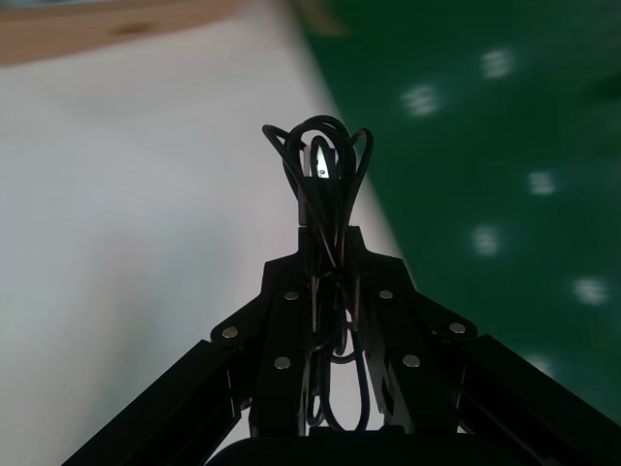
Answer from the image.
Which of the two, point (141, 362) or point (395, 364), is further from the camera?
Point (141, 362)
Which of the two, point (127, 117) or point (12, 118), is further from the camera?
Point (127, 117)
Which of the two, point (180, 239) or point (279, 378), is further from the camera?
Point (180, 239)
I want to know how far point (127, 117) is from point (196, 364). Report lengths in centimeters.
Roughly 25.3cm
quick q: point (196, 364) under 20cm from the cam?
Yep
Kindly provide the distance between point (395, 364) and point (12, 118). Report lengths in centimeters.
Roughly 27.4cm
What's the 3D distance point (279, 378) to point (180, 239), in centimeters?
Roughly 24.1cm
